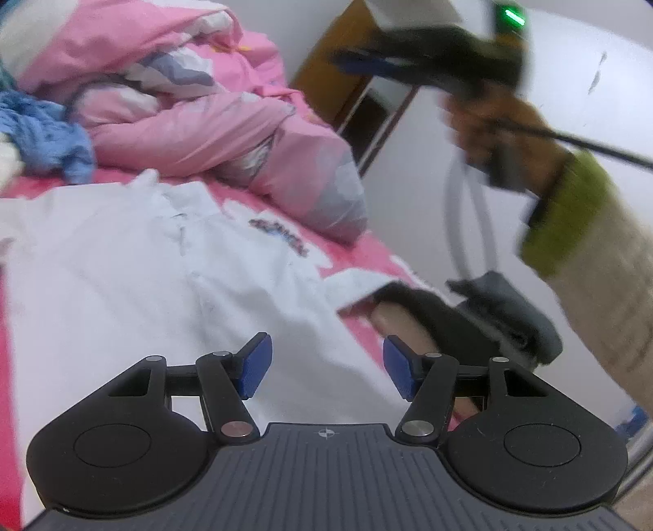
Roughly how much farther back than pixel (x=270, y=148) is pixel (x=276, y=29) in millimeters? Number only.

1269

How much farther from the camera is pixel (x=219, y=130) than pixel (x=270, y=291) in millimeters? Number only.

177

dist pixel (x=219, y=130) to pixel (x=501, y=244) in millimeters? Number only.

1487

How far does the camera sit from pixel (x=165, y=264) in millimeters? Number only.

296

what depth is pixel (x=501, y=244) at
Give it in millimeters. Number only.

1464

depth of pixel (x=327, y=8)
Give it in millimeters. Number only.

1985

